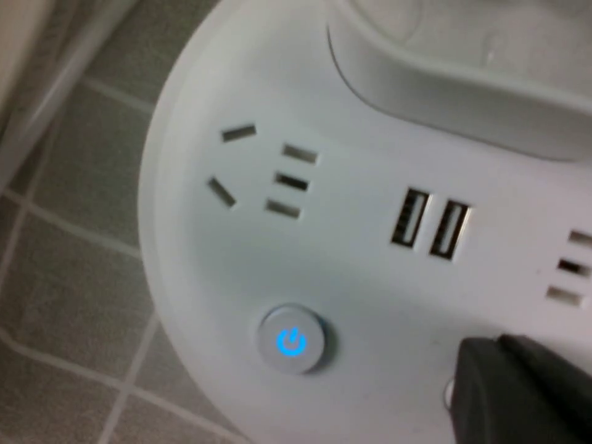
sensor-to-power button distance = 5 inches
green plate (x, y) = Green plate not found
the spot at pixel <89, 46> → the spot at pixel <406, 44> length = 3 inches
the spot at pixel <475, 304> camera depth = 5 inches
